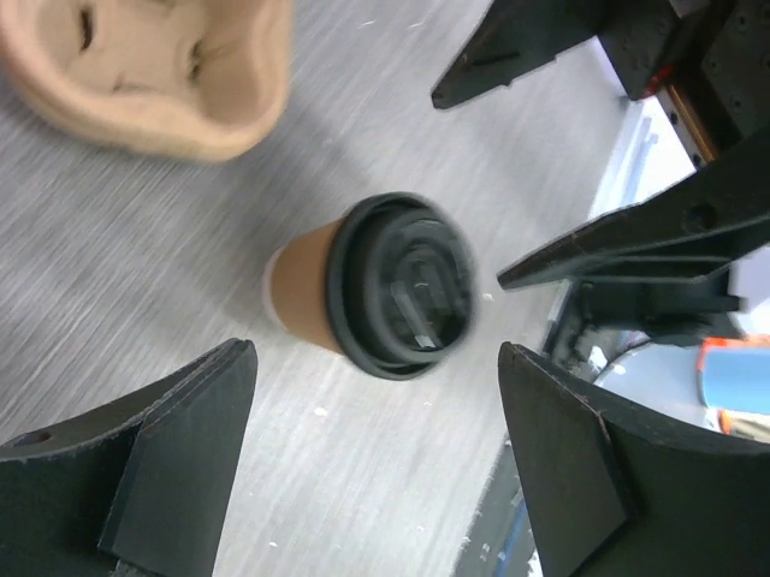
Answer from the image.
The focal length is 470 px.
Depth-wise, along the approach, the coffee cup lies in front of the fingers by 0.044 metres.
